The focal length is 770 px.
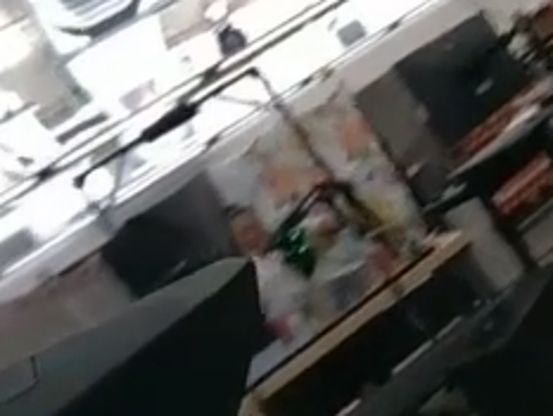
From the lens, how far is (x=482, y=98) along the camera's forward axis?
3242 mm

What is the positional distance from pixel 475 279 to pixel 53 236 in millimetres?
2683

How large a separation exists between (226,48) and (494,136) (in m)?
2.029

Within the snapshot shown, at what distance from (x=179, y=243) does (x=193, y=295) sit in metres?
4.121

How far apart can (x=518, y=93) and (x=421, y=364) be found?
4.438ft

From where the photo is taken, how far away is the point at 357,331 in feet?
9.699

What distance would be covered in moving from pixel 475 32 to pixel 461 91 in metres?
0.289

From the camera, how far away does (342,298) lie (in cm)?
289.5

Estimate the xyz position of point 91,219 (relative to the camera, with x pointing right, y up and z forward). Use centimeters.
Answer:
(-100.8, -5.8, 478.0)

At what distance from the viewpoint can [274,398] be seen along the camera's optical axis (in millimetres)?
2980

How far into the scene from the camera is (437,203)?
350.4 centimetres

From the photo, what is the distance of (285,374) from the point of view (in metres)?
2.765

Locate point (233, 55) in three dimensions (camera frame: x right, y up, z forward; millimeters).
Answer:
(-234, 914, 4764)

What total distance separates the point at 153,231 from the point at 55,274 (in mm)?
904

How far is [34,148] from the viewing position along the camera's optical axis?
182.54 inches

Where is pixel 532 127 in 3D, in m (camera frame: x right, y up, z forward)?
(1.114, 0.350, 3.216)

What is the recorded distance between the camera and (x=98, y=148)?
183.00 inches

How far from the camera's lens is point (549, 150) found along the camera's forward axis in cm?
333.3
